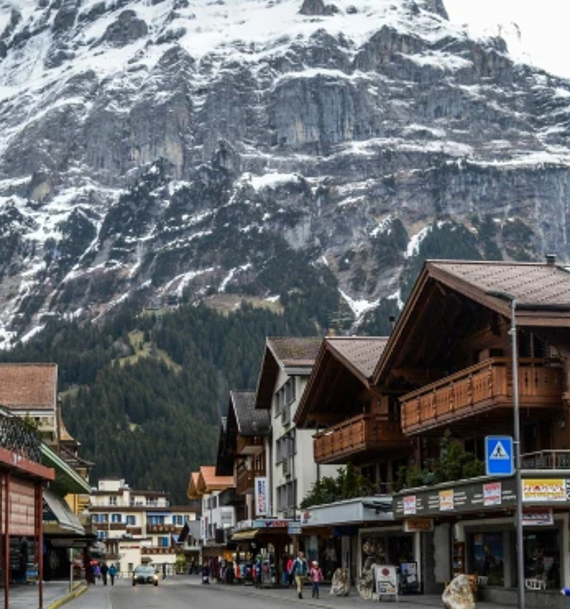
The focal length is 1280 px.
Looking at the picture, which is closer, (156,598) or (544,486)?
(544,486)

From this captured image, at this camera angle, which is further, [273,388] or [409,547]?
[273,388]

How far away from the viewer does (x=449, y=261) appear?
138 ft

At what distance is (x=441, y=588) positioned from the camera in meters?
44.3

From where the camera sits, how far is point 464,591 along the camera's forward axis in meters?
33.2

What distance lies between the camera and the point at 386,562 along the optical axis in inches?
1984

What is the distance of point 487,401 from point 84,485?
131 ft

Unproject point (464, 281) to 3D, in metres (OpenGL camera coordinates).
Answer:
(5.23, 0.67, -37.60)

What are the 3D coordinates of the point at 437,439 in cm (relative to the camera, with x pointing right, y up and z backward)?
(530, -468, -4447)

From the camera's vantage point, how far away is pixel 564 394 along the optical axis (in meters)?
34.2

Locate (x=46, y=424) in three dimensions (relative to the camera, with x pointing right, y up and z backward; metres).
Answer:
(-13.14, -6.62, -70.14)

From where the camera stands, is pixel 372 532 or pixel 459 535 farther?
pixel 372 532

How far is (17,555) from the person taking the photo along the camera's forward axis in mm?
64658

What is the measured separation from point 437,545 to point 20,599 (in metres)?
14.1

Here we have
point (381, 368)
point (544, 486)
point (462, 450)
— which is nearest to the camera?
point (544, 486)

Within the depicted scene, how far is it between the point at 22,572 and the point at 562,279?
35.8 m

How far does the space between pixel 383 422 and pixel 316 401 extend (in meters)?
10.4

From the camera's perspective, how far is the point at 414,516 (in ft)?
133

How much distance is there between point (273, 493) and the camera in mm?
76694

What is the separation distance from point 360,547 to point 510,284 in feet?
69.6

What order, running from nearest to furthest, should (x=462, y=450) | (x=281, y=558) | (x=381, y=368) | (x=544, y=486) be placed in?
1. (x=544, y=486)
2. (x=462, y=450)
3. (x=381, y=368)
4. (x=281, y=558)

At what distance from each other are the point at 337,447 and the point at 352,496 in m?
2.38

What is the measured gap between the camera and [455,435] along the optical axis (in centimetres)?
4233
